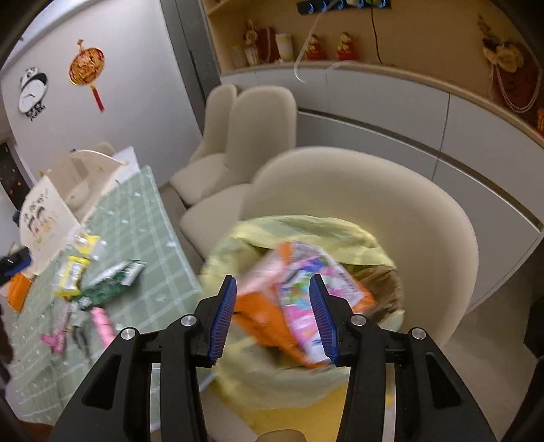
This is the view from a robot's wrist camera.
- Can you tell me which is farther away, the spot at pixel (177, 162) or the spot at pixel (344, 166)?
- the spot at pixel (177, 162)
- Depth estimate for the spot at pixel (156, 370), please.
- 20.1 cm
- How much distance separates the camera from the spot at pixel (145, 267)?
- 32.5 cm
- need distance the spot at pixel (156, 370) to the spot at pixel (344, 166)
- 36.6 cm
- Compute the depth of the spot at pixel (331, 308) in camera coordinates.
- 8.5 cm
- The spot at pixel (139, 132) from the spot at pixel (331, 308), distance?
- 223.8 cm
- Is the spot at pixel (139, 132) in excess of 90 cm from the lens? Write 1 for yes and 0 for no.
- 1
